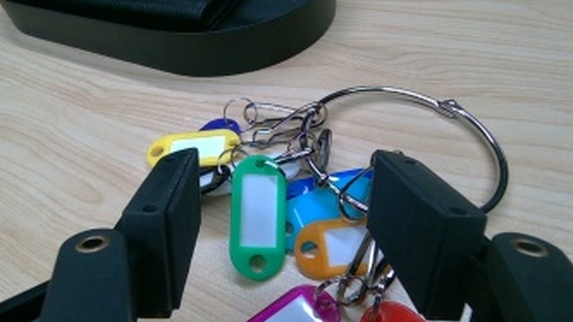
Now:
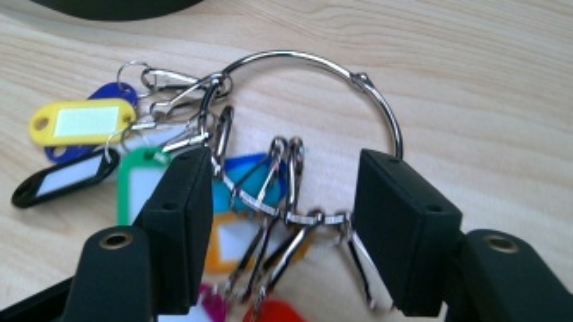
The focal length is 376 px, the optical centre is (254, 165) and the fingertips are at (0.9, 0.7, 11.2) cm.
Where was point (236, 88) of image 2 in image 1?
[329, 120]
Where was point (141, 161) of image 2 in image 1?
[254, 169]
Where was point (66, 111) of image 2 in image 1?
[178, 141]
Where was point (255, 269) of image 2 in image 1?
[369, 273]
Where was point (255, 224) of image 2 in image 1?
[361, 229]
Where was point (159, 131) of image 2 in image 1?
[263, 153]
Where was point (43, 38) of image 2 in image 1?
[158, 92]
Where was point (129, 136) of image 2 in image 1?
[237, 157]
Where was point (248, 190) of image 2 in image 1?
[356, 197]
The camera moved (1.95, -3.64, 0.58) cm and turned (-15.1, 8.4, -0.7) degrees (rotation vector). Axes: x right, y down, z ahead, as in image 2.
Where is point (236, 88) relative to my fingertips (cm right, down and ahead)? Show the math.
Match in image 1: (329, 120)
Lens distortion: small
Without the rotation = (329, 120) rotated by (15.1, -8.4, 0.7) degrees = (277, 16)
Disparity in y = 16 - 88 = -72 px
Pixels from centre = 16 - 165 = -149 px
Depth = (focal length * move down - pixels from centre * move ahead) / disparity = (376 * (-3.64) - (-149) * 0.58) / (-72) = (-1368.64 - (-86.42)) / (-72) = -1282.22 / (-72) = 17.8 cm
Right of the camera = (x - centre x) * depth / focal length = (236 - 254) * 17.8 / 376 = -0.9 cm
Down from the camera = (y - centre y) * depth / focal length = (88 - 165) * 17.8 / 376 = -3.6 cm
From the fingertips = (right, down, depth) - fingertips = (-0.9, -3.6, 17.8) - (0.9, 0.7, 11.2) = (-1.8, -4.3, 6.6) cm
Between the fingers? no
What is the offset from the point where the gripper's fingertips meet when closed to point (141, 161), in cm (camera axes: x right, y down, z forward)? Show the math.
Match in image 1: (254, 169)
Lens distortion: small
Without the rotation = (254, 169) rotated by (15.1, -8.4, 0.7) degrees = (198, 67)
Disparity in y = 67 - 161 = -94 px
Pixels from centre = 67 - 165 = -98 px
Depth = (focal length * move down - pixels from centre * move ahead) / disparity = (376 * (-3.64) - (-98) * 0.58) / (-94) = (-1368.64 - (-56.84)) / (-94) = -1311.8 / (-94) = 14.0 cm
Right of the camera = (x - centre x) * depth / focal length = (141 - 254) * 14.0 / 376 = -4.2 cm
Down from the camera = (y - centre y) * depth / focal length = (161 - 165) * 14.0 / 376 = -0.1 cm
From the fingertips = (right, down, depth) - fingertips = (-4.2, -0.1, 14.0) - (0.9, 0.7, 11.2) = (-5.1, -0.8, 2.8) cm
Between the fingers? no
